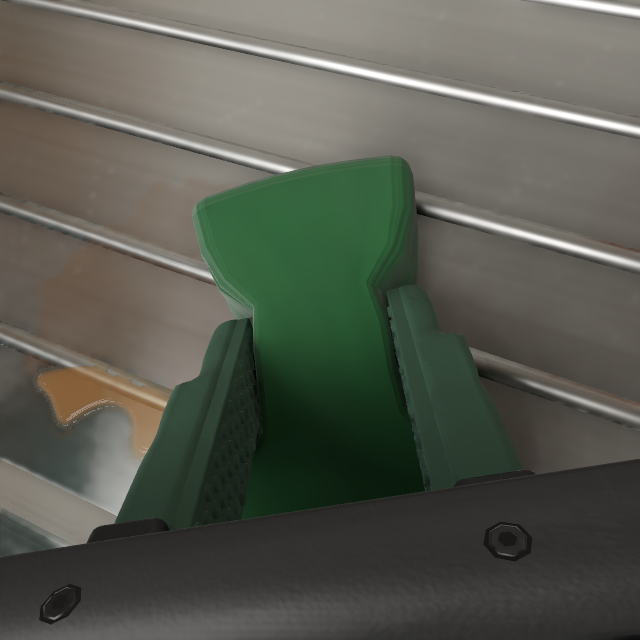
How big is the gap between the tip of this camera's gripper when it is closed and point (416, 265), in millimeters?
35

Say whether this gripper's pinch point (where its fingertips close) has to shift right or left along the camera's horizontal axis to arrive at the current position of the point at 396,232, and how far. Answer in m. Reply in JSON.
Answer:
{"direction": "right", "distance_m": 0.019}

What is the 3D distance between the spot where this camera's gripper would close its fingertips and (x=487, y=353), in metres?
0.05

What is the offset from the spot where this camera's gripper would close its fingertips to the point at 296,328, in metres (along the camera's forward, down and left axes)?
(-0.013, -0.002, 0.007)

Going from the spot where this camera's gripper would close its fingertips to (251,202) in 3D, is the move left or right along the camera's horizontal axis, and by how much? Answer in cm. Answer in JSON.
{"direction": "left", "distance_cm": 2.1}

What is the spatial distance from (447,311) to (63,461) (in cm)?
13.3

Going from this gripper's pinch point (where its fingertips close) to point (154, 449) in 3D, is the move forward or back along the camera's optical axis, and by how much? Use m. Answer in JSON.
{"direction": "back", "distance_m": 0.048}

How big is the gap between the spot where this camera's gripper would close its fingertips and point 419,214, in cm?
5.6

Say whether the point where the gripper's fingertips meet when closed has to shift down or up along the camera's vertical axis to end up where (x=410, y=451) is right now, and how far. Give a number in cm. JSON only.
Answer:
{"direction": "down", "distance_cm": 2.7}

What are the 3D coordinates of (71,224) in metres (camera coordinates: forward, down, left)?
(0.195, -0.035, 0.090)

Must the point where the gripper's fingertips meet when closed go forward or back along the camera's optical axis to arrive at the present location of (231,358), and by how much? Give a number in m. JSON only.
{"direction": "back", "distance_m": 0.022}

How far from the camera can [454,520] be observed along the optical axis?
2.34 inches

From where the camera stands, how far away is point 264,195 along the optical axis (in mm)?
152

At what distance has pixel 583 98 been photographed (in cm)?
17.9

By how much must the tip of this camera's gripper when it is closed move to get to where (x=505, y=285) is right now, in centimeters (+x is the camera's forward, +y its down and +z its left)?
(1.4, -1.5, -5.6)

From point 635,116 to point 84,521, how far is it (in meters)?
0.21

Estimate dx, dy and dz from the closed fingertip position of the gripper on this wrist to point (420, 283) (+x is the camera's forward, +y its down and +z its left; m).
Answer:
(0.018, -0.015, -0.031)

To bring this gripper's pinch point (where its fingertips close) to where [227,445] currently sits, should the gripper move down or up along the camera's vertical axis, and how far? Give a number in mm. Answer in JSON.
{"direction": "down", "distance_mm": 22}

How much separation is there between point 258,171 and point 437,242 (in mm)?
69

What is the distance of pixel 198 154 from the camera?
0.649 feet
